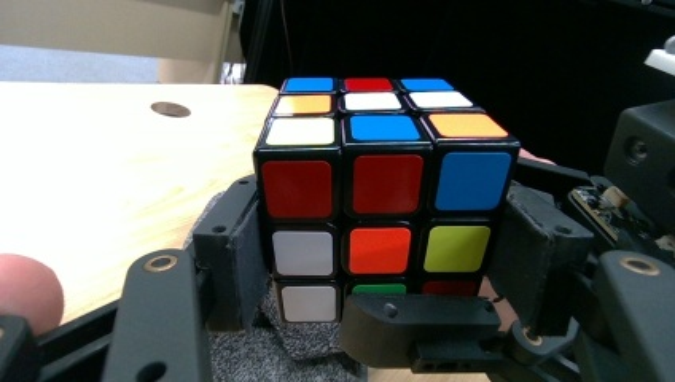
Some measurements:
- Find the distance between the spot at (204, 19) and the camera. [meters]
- 1.606 meters.
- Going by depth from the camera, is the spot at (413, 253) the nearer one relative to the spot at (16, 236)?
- Yes.
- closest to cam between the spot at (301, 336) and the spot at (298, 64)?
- The spot at (301, 336).
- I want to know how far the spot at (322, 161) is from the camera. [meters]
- 0.076 meters.
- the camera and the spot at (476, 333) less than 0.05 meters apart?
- No.
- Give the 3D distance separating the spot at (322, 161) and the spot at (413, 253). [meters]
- 0.034 meters.
